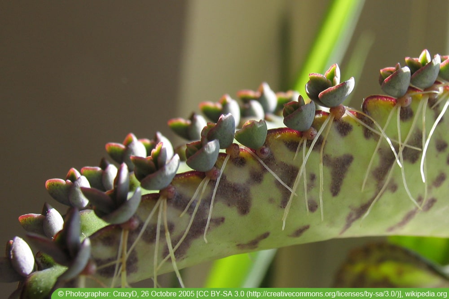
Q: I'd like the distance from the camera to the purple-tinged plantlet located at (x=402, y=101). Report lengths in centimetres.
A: 8.1 centimetres.
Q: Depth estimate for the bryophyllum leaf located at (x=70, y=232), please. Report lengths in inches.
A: 2.7 inches.
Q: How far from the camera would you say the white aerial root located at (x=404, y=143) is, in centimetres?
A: 8.1 centimetres.
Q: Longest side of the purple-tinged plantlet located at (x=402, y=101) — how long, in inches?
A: 0.9 inches.
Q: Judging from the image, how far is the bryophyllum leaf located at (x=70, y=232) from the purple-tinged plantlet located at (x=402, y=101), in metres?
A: 0.044 metres.
